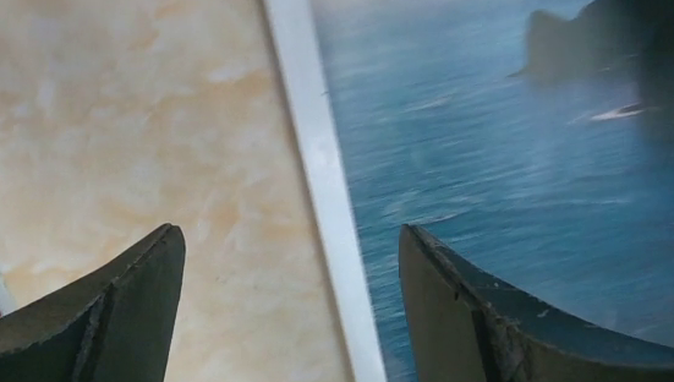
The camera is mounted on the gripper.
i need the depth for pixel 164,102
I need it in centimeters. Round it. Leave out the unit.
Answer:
23
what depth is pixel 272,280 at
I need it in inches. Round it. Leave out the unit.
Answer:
11
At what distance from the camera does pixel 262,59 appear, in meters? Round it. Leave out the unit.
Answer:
0.22
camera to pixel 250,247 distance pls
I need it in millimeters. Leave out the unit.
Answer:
260
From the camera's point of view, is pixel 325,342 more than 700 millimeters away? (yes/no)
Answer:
No
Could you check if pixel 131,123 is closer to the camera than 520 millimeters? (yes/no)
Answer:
Yes
